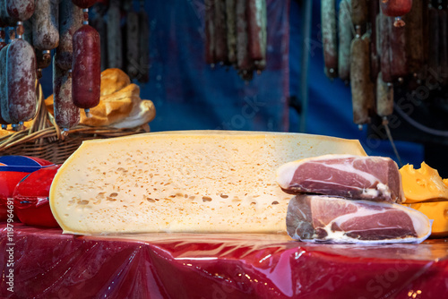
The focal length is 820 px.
> Range to the sausage casing at pixel (86, 67)? [m] Just the number.
1.62
> Depth of the cured ham slice at pixel (354, 220) from the viewer? [m] Just the number.
1.22
> What's the spatial distance between the sausage casing at pixel (86, 67) and the cured ham slice at pixel (354, 220)? [m] Just the number.
0.67
> What's the depth of the surface at (107, 217) in this frame? [m] Just the number.
1.41
